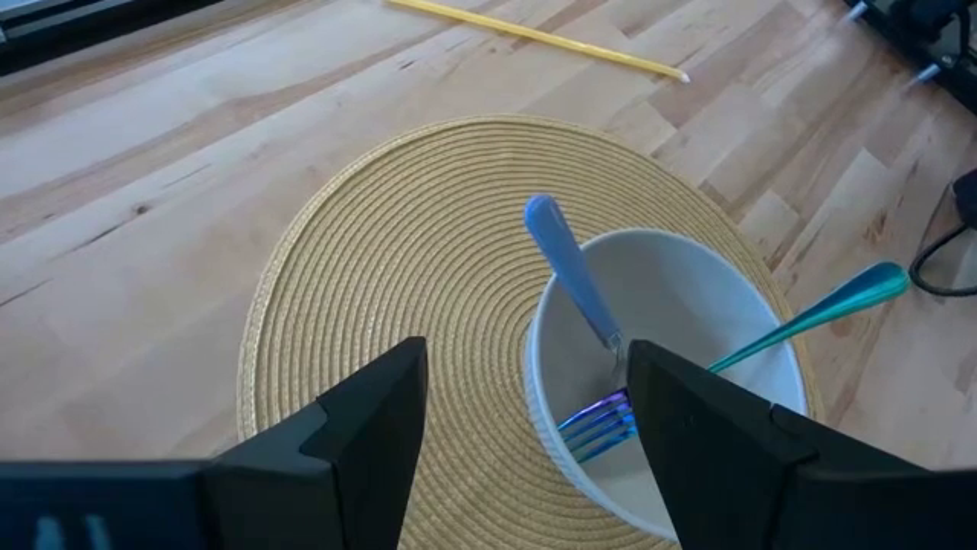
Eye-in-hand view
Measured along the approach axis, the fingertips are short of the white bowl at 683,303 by 205 mm.
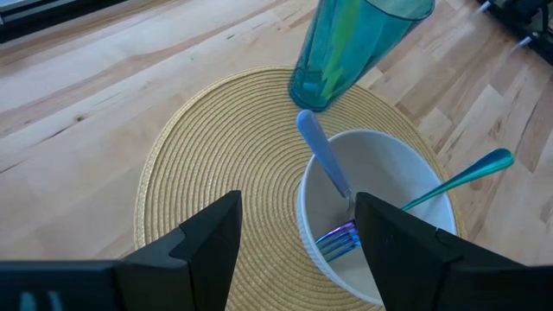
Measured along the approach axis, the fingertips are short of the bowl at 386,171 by 205 mm.
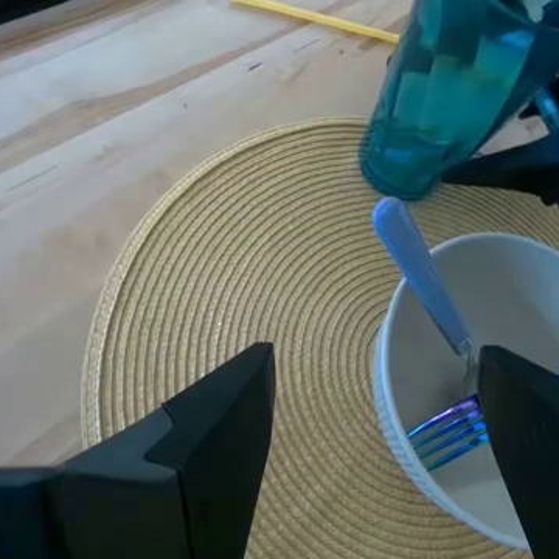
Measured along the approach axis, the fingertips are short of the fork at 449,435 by 160 mm.
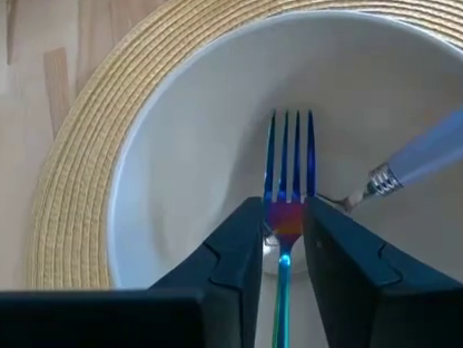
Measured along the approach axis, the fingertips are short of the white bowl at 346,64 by 56 mm.
